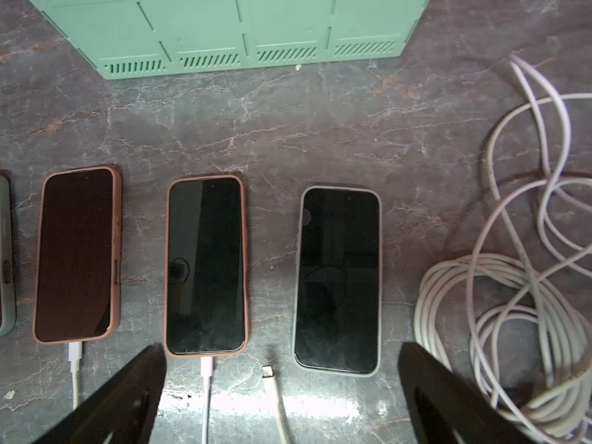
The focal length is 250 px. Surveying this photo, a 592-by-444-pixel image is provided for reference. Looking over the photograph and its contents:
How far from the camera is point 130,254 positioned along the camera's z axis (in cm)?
22.9

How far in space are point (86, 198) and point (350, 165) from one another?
0.854ft

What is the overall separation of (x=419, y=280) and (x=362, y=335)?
0.071m

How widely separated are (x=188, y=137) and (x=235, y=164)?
5.8cm

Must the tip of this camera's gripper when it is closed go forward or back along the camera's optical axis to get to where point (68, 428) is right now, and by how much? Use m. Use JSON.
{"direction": "back", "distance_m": 0.040}

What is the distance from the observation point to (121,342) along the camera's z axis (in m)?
0.216

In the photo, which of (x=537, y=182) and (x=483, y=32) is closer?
(x=537, y=182)

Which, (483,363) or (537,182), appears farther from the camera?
(537,182)

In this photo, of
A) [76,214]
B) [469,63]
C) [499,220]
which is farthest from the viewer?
[469,63]

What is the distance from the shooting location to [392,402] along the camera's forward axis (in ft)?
0.712

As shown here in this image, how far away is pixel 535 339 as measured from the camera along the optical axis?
229mm

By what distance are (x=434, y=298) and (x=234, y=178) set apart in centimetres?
20.2

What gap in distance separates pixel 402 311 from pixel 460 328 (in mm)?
50

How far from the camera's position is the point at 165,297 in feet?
0.706

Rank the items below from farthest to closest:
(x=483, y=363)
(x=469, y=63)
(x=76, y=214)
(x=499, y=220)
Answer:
(x=469, y=63)
(x=499, y=220)
(x=76, y=214)
(x=483, y=363)

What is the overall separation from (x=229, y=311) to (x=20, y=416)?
0.201m

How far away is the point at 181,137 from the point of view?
25.2 centimetres

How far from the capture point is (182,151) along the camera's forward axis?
0.249 metres

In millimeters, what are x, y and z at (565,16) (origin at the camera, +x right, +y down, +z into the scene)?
(293, -209, 290)

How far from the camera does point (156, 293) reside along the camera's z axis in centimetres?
22.4

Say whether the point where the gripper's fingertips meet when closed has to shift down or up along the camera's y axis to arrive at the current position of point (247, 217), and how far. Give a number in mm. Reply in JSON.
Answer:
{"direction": "up", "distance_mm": 53}

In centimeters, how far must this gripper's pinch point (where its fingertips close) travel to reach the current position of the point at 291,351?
13.7

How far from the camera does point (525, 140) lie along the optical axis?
0.263 m

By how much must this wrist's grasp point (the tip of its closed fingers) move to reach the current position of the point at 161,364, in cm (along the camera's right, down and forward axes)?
(-4.4, 0.1, -0.5)

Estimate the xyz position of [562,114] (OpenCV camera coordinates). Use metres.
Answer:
(0.257, -0.097, 0.259)

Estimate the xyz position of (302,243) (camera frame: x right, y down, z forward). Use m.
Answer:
(0.005, 0.018, 0.227)

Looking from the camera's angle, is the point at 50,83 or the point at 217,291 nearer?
the point at 217,291
